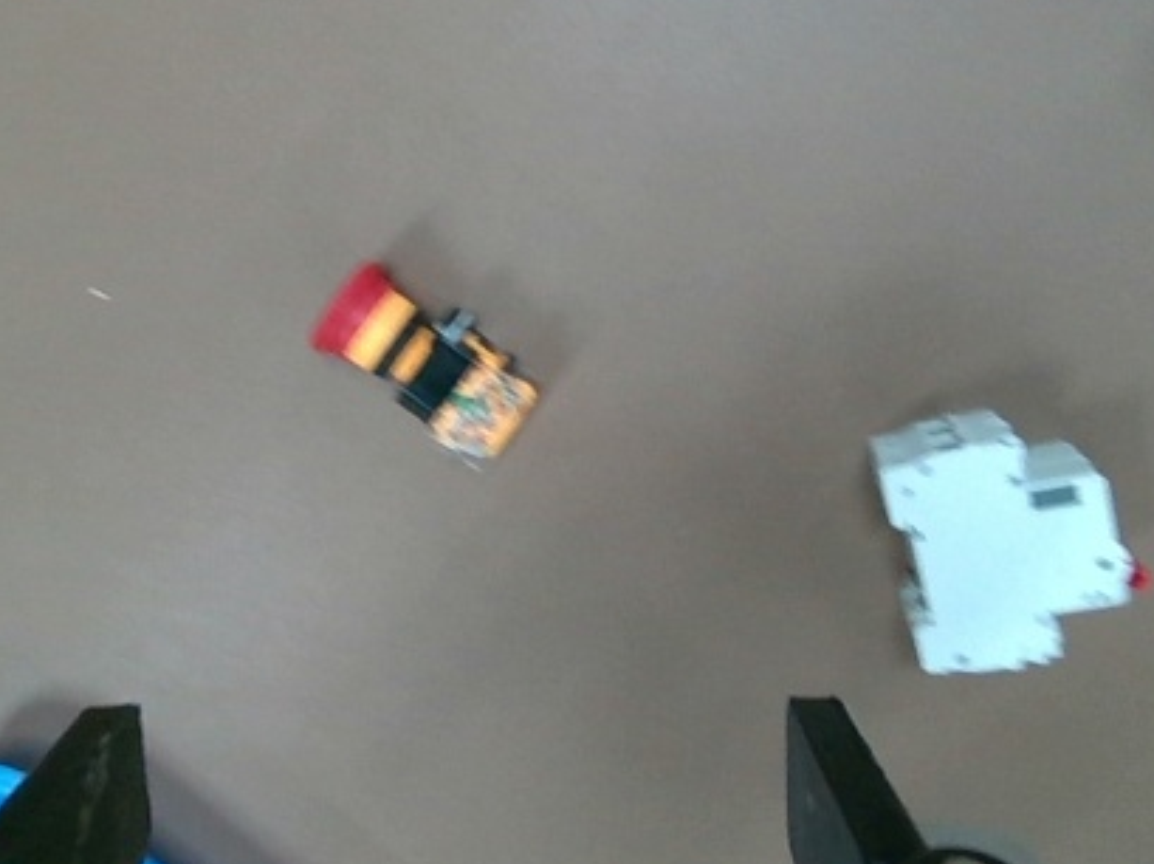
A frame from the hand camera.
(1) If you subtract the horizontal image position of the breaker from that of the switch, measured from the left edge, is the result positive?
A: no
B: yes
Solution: A
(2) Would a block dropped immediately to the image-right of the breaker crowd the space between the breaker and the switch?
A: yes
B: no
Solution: B
